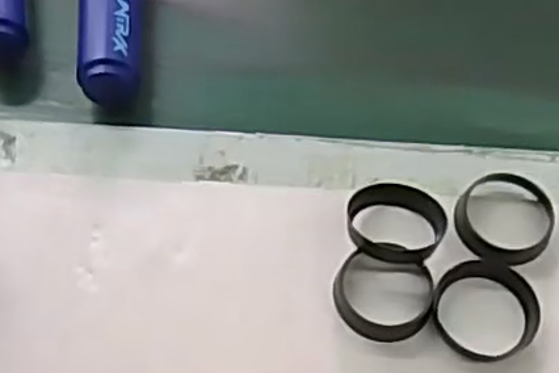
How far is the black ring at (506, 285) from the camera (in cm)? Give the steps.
Edge pixels: (431, 311), (541, 311)
Actual size ≈ 4.7 cm
Size in the image = 541 - 431 = 110 px
Focal length ≈ 830 px
Distance from the camera = focal length * actual size / size in the image = 830 * 4.7 / 110 = 35.5 cm
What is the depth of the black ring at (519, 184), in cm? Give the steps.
Edge pixels: (453, 219), (555, 219)
Actual size ≈ 4.6 cm
Size in the image = 555 - 453 = 102 px
Distance from the camera = focal length * actual size / size in the image = 830 * 4.6 / 102 = 37.4 cm
